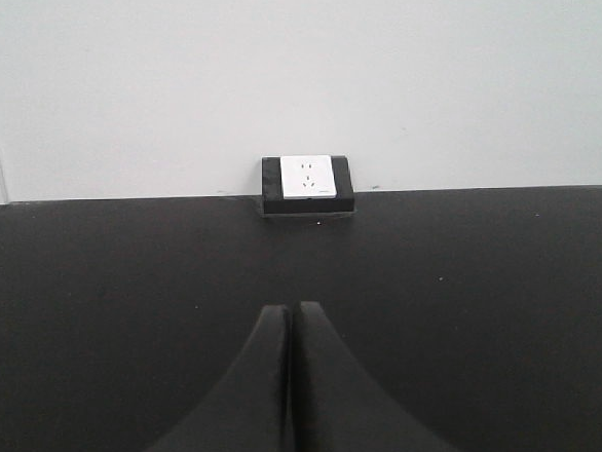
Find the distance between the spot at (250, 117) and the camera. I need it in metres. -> ~0.826 m
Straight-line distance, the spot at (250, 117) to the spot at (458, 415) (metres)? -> ~0.561 m
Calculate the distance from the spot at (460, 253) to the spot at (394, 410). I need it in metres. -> ~0.645 m
